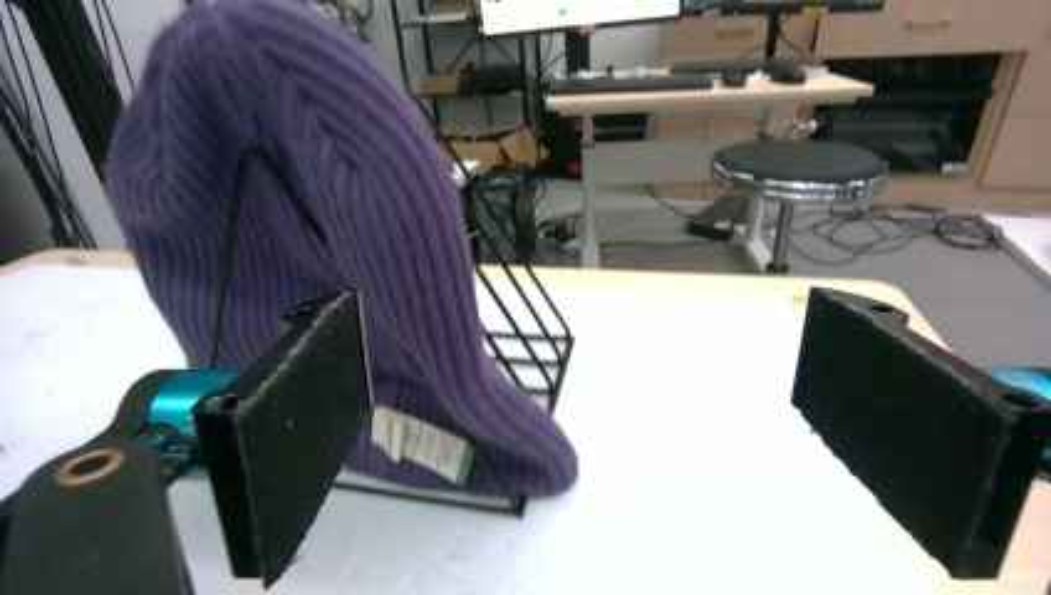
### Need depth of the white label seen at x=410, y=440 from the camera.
27.6 cm

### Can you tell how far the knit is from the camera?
17.6 cm

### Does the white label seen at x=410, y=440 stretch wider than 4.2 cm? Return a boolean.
false

